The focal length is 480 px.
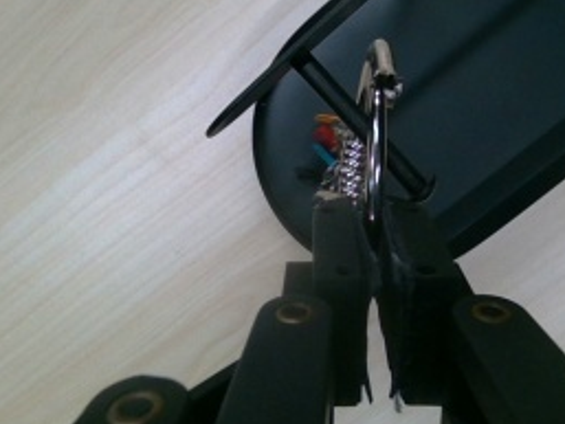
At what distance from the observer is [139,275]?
29.9 cm

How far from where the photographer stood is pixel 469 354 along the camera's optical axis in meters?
0.063

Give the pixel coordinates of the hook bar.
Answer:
(350, 108)

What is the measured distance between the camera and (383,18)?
26.5cm

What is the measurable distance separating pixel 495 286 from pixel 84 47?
0.930 ft

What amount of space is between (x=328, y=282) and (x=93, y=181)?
0.245 m

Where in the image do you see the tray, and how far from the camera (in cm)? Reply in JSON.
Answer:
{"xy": [537, 75], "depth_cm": 26.6}

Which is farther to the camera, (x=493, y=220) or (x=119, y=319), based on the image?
(x=119, y=319)

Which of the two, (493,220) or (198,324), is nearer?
(493,220)

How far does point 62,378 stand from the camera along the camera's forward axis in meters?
0.312

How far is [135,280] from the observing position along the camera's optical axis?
0.300 metres

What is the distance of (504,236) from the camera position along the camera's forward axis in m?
0.284

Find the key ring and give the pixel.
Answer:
[372,152]

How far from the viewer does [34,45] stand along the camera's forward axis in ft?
0.921

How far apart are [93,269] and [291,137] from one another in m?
0.144

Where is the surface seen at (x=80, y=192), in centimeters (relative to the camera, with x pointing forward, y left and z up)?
(29.3, 11.9, 1.2)

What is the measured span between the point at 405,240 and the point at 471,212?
0.694ft

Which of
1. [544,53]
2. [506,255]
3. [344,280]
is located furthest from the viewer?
[506,255]

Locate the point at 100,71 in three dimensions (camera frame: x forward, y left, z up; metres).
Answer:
(0.281, 0.104, 0.081)

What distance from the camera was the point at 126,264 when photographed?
298mm
